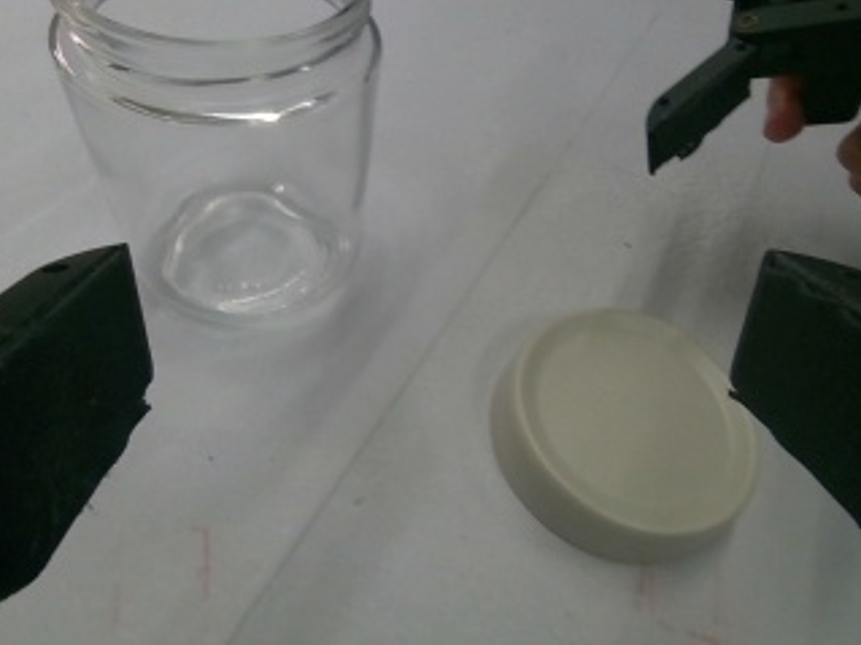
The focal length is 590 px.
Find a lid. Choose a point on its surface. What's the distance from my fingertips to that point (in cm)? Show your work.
Where the fingertips would meet: pixel (431, 296), depth ≈ 10.8 cm
Lid: pixel (624, 441), depth ≈ 17.9 cm
Forward = object depth - fingertip depth = 17.9 - 10.8 = 7.1 cm
Right of the fingertips ≈ 6.2 cm
Down from the fingertips ≈ 4.1 cm
Straight-line distance = √(forward² + right² + down²) = √(7.1² + 6.2² + 4.1²) = 10.3 cm
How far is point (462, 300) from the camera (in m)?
0.229
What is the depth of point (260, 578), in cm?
16.0
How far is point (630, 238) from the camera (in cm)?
26.3
